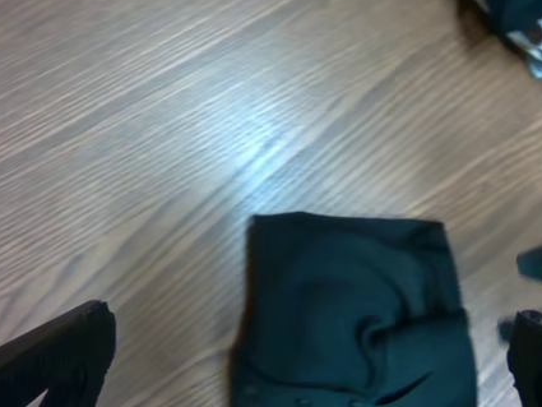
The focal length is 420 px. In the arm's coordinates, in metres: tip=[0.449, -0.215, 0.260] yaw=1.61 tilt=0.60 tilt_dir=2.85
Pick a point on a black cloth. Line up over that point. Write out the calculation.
Black cloth: at (355, 338)
Spot straight below the gripper: (245, 250)
Offset right in the picture ≈ 0.072 m
Offset up in the picture ≈ -0.057 m
Picture right, in the arm's axes = (cos(yaw), sin(yaw)) = (cos(1.61), sin(1.61)) = (-0.039, 0.999)
Picture up, in the arm's axes = (-sin(yaw), cos(yaw)) = (-0.999, -0.039)
Move = offset right × picture right + offset up × picture up = 0.072 × (-0.039, 0.999) + (-0.057) × (-0.999, -0.039) = (0.054, 0.074) m
Goal = tip + move = (0.449, -0.215) + (0.054, 0.074) = (0.503, -0.141) m
Length of the move = √(0.054² + 0.074²) = 0.092 m
Lined up before moving (within 0.02 m)? 0.092 ≥ 0.02, so no
